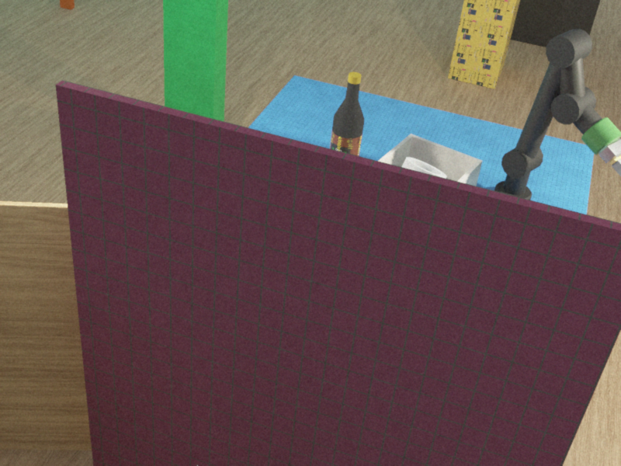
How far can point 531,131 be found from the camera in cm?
196.9

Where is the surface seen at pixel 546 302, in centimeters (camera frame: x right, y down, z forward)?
(36.1, 10.6, 125.9)

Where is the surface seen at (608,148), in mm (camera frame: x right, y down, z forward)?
(665, -188, 1832)

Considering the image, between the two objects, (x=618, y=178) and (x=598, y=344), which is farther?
(x=618, y=178)

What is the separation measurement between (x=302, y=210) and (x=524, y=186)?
93.8 cm

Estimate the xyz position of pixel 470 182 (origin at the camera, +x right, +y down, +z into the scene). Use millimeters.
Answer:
(390, -124, 2008)

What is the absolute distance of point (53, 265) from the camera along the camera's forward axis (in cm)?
177.8

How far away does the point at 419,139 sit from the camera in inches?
82.34

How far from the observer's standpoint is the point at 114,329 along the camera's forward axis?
5.347 feet

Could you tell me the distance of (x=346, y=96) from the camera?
1.97m

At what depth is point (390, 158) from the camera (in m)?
2.02

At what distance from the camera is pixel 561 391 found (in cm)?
134.3

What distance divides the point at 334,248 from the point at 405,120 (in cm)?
116.7

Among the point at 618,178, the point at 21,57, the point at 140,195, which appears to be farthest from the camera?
the point at 21,57

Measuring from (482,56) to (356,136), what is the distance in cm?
229.1

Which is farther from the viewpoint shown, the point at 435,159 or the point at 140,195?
the point at 435,159

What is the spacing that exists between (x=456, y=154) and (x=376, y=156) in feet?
0.86

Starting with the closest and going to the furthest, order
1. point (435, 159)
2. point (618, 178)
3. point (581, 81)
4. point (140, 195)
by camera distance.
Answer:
point (140, 195), point (581, 81), point (435, 159), point (618, 178)

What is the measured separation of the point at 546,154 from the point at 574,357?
3.767 ft

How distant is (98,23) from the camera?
4.35 m

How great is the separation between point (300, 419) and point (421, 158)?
821 millimetres

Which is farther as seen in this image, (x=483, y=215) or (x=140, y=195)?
(x=140, y=195)

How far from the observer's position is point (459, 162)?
6.755 ft
